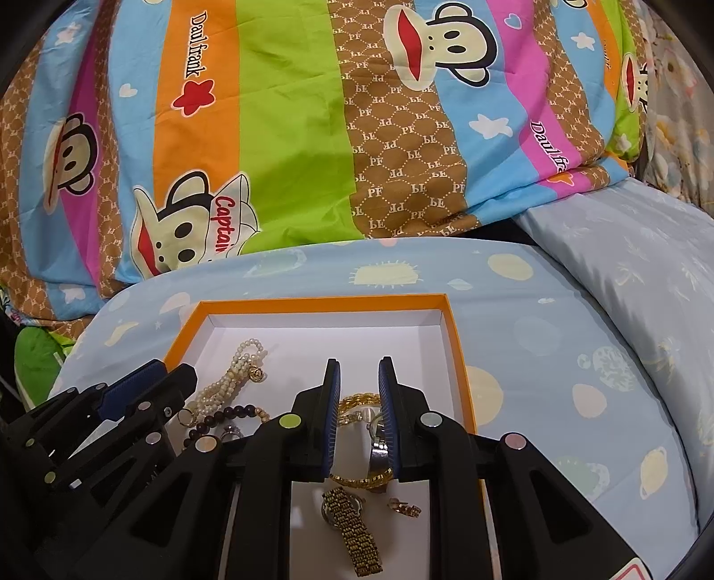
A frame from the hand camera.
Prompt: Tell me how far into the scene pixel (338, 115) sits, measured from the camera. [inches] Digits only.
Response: 12.0

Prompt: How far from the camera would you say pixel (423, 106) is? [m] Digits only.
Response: 0.313

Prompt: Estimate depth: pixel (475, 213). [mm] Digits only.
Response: 308

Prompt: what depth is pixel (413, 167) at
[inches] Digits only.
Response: 12.7

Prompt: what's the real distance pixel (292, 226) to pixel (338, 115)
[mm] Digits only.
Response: 165

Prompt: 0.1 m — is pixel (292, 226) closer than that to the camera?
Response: No.

